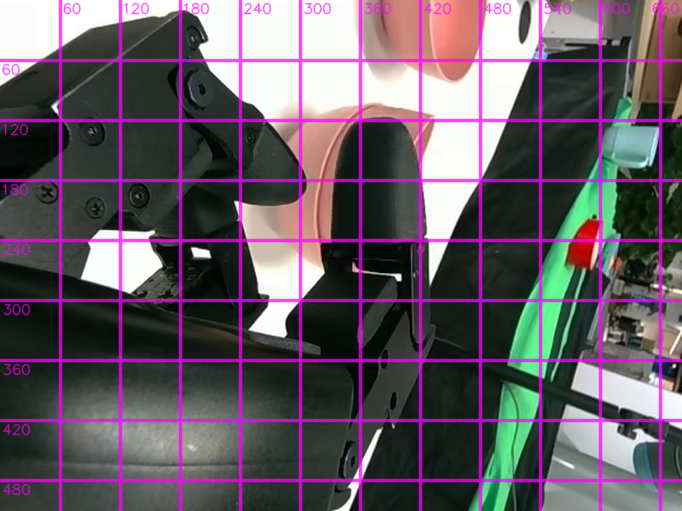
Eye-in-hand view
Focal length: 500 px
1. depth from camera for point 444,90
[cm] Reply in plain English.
I'd say 53.5 centimeters.
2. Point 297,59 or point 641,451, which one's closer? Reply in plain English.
point 297,59
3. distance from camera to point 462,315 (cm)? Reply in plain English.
87.0 centimeters, roughly.
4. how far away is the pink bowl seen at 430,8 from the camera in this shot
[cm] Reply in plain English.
Maybe 34.8 centimeters.
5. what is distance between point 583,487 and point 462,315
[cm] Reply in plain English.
93.5 centimeters or so.
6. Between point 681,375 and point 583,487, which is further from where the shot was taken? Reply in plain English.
Point 681,375, it's more distant.
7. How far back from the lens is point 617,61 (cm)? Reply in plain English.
About 97.3 centimeters.
